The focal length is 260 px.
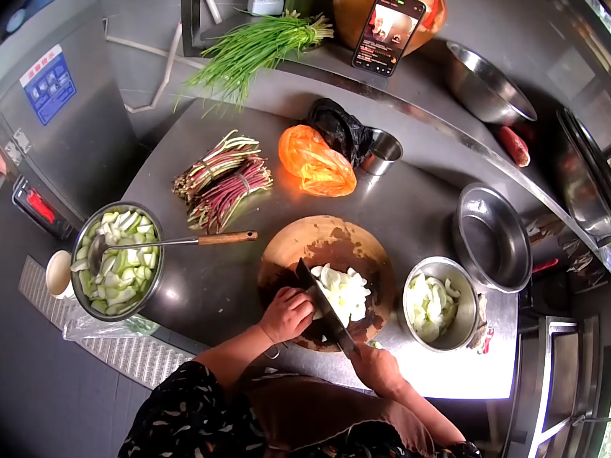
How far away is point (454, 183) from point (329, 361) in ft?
2.627

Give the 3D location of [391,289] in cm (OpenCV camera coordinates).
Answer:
(21.5, 15.3, 61.2)

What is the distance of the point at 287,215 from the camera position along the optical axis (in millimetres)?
681

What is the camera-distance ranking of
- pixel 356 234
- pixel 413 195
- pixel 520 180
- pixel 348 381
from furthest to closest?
pixel 413 195
pixel 356 234
pixel 348 381
pixel 520 180

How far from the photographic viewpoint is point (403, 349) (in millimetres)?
592

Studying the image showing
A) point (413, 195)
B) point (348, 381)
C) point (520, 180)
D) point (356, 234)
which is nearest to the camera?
point (520, 180)

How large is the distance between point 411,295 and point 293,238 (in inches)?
13.34

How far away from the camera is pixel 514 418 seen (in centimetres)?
68.7

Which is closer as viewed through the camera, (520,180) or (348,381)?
(520,180)

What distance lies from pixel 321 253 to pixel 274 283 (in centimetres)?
13.6

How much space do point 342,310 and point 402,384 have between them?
220 millimetres

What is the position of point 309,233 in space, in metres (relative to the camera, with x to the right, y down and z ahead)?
(0.009, 0.011, 0.631)

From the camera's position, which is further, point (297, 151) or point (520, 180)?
point (297, 151)

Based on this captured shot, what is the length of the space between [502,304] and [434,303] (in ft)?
1.309

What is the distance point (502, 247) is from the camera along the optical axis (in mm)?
779

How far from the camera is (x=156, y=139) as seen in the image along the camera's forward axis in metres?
0.941

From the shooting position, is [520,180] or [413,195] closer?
[520,180]

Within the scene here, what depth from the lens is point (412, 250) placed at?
0.720m

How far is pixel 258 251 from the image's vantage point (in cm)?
62.1

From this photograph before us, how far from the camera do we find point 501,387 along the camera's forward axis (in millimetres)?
575

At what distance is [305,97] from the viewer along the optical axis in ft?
2.484

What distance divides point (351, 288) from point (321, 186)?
12.41 inches

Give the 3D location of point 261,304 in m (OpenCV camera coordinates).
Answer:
(-0.098, 0.163, 0.540)
